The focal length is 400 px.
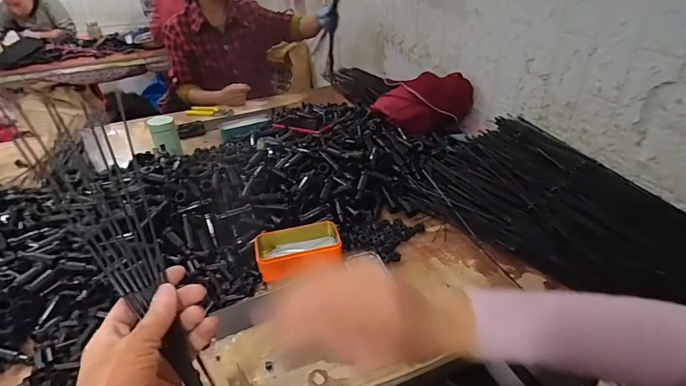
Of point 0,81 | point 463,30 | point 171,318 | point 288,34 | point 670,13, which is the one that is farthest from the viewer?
point 0,81

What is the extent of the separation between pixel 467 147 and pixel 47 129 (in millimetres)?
2139

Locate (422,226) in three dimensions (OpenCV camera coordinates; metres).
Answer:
(0.147, 0.062, 0.739)

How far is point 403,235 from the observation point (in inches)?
28.65

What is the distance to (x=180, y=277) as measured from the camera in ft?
1.100

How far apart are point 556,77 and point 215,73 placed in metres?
1.060

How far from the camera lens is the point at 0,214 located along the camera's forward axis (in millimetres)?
747

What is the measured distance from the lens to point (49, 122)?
2.028 metres

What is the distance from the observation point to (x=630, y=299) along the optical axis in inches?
13.52

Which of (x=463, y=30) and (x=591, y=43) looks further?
(x=463, y=30)

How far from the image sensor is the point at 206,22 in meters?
1.322

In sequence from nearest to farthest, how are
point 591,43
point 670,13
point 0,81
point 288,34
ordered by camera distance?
1. point 670,13
2. point 591,43
3. point 288,34
4. point 0,81

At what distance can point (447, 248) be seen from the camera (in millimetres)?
703

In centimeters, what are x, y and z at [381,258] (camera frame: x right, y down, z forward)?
(6.6, 11.0, 67.6)

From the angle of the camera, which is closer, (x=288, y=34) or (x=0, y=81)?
(x=288, y=34)

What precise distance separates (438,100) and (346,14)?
2.315ft

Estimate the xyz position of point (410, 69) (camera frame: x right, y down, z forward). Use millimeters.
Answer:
(206, -379, 1230)

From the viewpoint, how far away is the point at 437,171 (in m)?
0.817

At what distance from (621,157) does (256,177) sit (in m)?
0.661

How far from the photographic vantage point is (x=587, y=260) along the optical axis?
60.5cm

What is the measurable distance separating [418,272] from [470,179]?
0.229 meters

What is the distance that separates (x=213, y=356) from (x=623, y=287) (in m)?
0.592

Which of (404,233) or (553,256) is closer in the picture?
(553,256)
